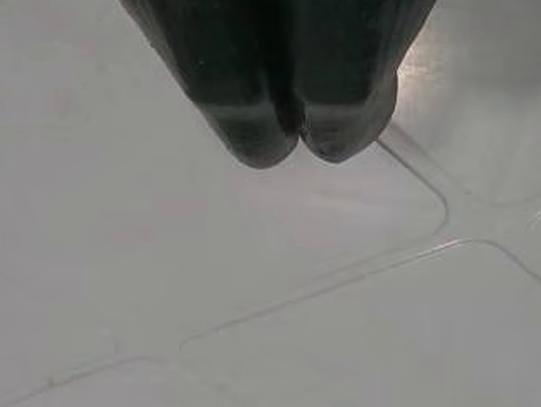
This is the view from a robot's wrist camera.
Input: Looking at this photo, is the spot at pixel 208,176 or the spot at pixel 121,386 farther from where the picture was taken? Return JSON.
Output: {"value": "spot at pixel 121,386"}
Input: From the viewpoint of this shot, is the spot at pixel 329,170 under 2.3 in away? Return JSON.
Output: {"value": false}
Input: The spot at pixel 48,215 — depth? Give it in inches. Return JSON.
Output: {"value_in": 6.4}
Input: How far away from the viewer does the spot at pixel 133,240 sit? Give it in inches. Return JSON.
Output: {"value_in": 6.5}
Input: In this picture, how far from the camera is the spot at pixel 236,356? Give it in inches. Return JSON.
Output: {"value_in": 7.7}
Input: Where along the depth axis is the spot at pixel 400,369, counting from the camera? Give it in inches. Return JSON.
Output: {"value_in": 7.4}
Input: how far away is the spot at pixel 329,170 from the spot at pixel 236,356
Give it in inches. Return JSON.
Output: {"value_in": 3.2}
